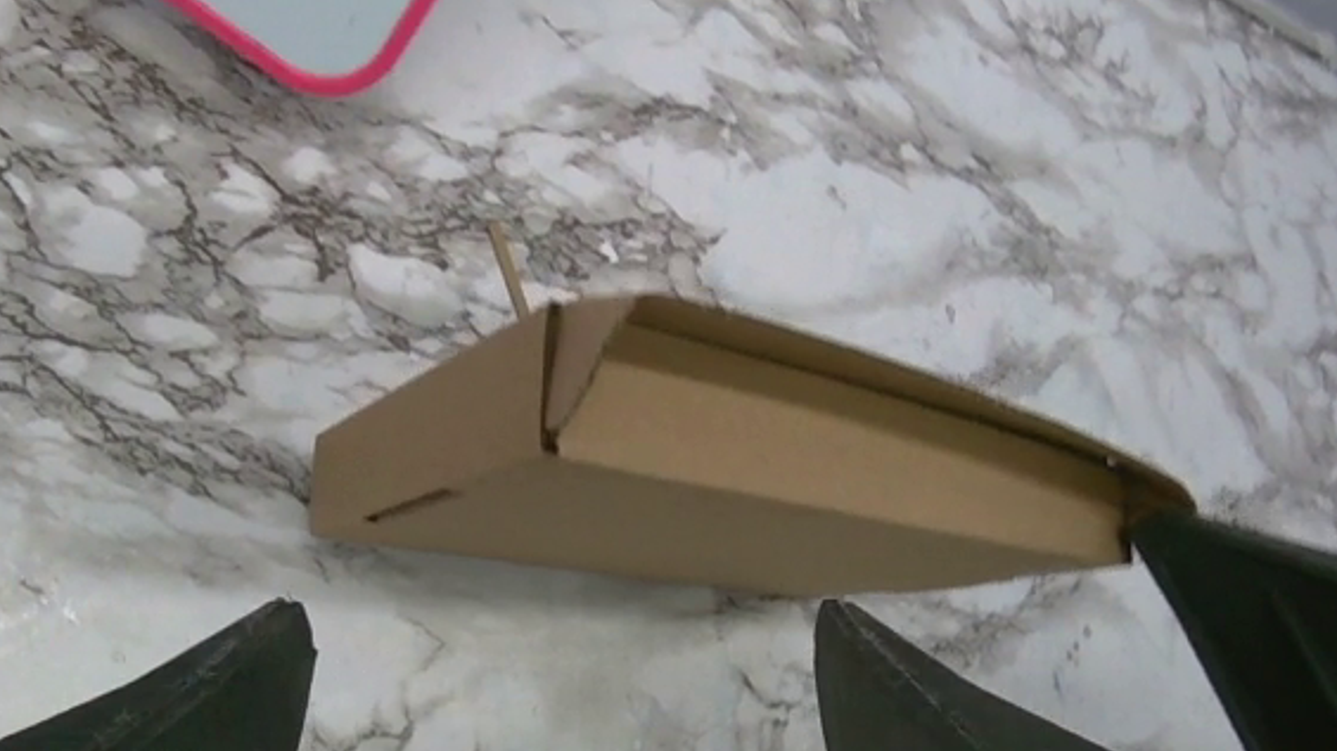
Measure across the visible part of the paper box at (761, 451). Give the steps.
Physical size: about 23.0 cm
Edges: (374, 402), (1188, 507)
Apparent size = sqrt((1188 - 374)^2 + (507 - 402)^2) = 821 px
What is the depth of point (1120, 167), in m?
0.578
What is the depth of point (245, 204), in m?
0.315
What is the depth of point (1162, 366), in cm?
56.3
